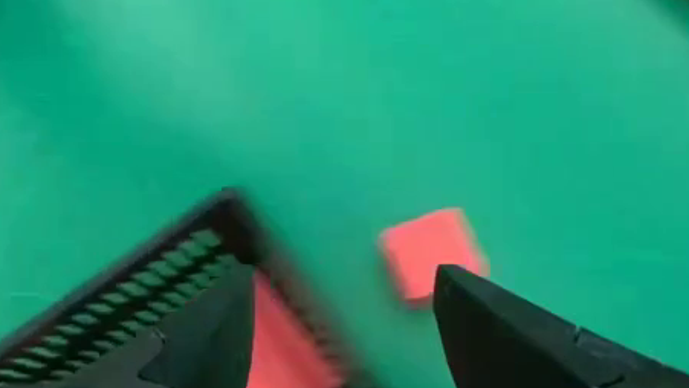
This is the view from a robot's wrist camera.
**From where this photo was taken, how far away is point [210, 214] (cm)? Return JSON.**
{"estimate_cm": 17.2}

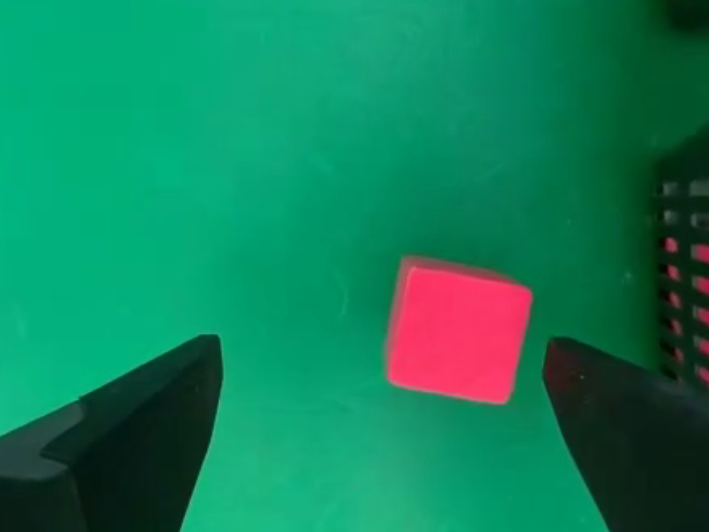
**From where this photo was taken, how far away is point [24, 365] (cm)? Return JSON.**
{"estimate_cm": 15.7}

